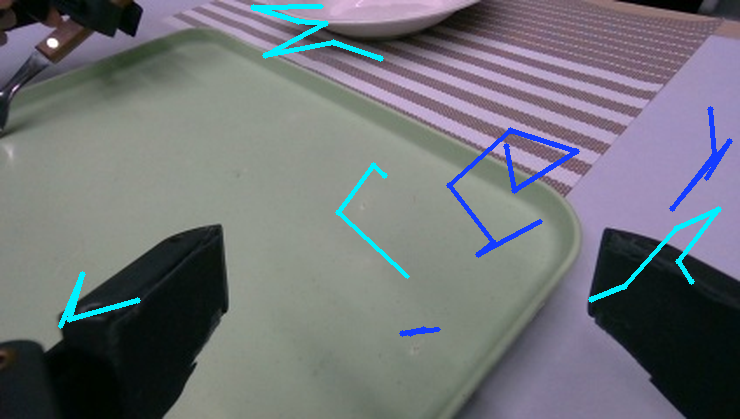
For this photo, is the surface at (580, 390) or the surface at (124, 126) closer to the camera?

the surface at (580, 390)

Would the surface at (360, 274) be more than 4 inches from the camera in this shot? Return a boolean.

true

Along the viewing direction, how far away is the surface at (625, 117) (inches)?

roughly 9 inches

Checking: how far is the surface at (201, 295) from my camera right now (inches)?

roughly 3 inches

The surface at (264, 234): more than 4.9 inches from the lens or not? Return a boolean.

true

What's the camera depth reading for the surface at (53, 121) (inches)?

roughly 11 inches

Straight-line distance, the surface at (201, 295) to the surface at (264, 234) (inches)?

roughly 4 inches

